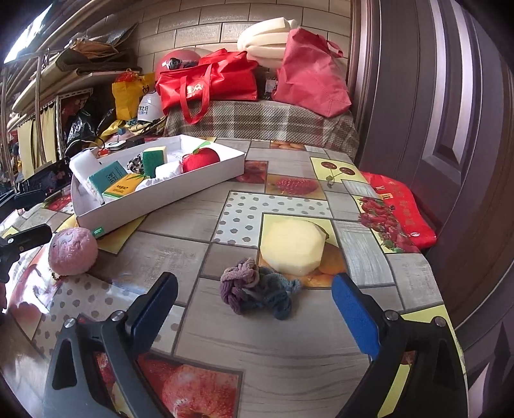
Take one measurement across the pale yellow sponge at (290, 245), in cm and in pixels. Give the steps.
Physical size ≈ 6.3 cm
Edges: (261, 239), (322, 253)
Apparent size = sqrt((322 - 261)^2 + (253 - 239)^2) = 63 px
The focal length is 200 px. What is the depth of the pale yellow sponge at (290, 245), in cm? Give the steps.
Distance from the camera = focal length * physical size / apparent size = 200 * 6.3 / 63 = 20.0 cm
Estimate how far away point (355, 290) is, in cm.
8.4
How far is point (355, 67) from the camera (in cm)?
57.0
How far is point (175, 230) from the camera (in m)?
0.24
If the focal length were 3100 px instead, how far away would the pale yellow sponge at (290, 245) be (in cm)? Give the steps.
Distance from the camera = focal length * physical size / apparent size = 3100 * 6.3 / 63 = 310.0 cm
